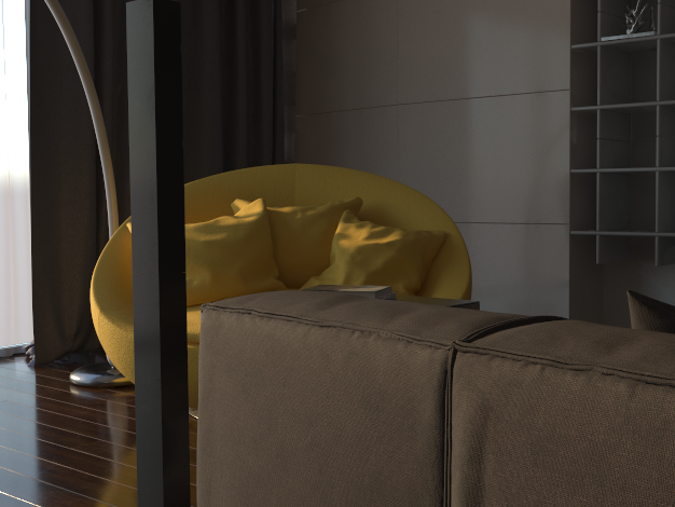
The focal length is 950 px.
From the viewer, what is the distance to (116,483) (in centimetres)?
288

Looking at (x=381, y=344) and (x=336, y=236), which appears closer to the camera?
(x=381, y=344)

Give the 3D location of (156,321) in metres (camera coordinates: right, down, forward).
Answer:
(-0.38, 0.15, 2.06)

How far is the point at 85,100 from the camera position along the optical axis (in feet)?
16.6

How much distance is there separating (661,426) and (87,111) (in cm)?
450

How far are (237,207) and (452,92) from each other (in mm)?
1736

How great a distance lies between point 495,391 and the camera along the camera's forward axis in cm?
117

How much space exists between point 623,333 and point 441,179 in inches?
169

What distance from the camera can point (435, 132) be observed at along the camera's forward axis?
17.9 ft

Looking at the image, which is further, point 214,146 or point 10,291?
point 214,146

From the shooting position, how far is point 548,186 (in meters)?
4.96

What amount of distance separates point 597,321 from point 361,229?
1870 mm

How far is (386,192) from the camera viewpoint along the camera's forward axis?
4.26m

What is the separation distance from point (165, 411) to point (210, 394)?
0.38 m

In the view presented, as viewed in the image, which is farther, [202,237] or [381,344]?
[202,237]

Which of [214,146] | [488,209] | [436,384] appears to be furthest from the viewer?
[214,146]

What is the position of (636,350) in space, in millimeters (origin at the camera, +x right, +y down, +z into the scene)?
(352, 114, 1095)

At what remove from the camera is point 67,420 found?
372 cm

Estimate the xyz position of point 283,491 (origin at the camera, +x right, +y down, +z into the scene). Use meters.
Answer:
(-0.09, 0.38, 1.51)

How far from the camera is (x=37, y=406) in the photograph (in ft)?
13.1

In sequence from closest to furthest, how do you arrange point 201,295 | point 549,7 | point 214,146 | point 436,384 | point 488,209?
point 436,384 < point 201,295 < point 549,7 < point 488,209 < point 214,146

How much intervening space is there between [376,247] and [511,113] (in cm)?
169

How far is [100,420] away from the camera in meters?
3.71
